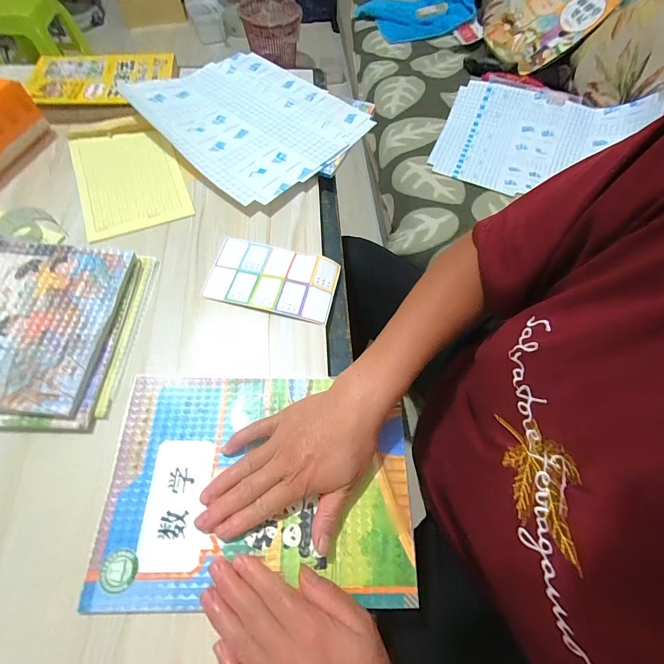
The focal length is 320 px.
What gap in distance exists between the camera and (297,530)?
271 millimetres

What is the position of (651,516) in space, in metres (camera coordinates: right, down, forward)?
(0.148, 0.085, 0.150)

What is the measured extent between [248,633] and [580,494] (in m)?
0.238

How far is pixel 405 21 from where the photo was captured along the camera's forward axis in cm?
97.2

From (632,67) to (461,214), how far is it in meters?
0.494

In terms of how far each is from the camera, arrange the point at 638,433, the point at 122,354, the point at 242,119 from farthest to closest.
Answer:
the point at 242,119 > the point at 122,354 > the point at 638,433

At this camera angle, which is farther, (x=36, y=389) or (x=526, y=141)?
(x=526, y=141)

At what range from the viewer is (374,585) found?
0.258 metres

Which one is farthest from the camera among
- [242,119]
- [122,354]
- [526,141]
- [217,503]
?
[526,141]

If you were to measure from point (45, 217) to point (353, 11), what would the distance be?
3.923 ft

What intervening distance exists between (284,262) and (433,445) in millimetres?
273

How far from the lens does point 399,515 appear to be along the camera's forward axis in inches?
11.01

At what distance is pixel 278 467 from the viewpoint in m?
0.269

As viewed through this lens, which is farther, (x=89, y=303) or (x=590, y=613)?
(x=89, y=303)

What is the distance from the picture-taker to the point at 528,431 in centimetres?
21.3

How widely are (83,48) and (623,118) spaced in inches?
82.08

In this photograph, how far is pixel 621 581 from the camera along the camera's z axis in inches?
6.04

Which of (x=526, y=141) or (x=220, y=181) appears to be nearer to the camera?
(x=220, y=181)

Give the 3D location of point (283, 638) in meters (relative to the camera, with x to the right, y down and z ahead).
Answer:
(-0.034, 0.211, 0.223)

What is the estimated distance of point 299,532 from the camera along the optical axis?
0.271 meters

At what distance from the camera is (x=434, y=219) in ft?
2.132

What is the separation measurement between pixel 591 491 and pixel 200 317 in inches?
13.99

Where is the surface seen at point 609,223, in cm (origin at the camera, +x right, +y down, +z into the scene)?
(16.4, -6.4, 19.2)
